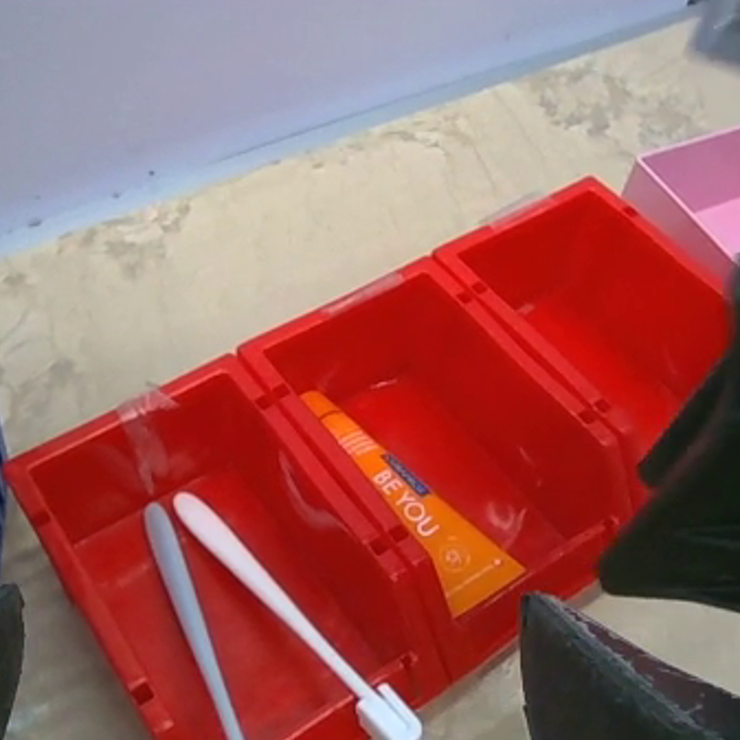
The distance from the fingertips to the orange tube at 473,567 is 0.257 m.
